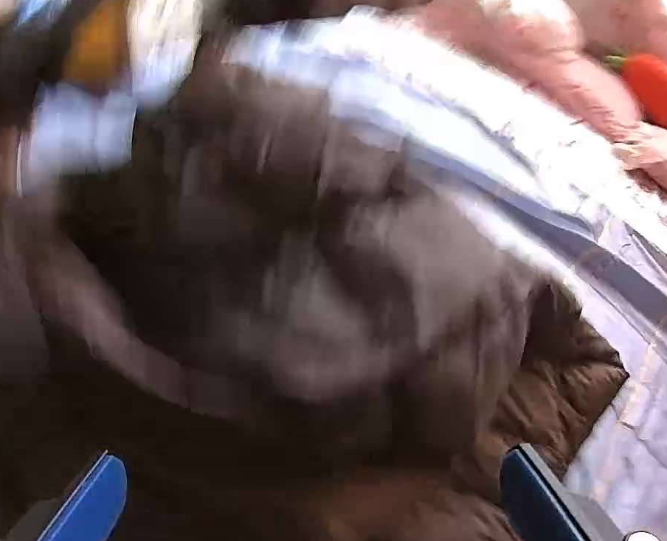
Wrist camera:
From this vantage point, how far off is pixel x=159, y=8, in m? 1.31
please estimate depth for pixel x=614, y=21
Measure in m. 1.01
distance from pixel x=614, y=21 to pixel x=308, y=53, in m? 0.96
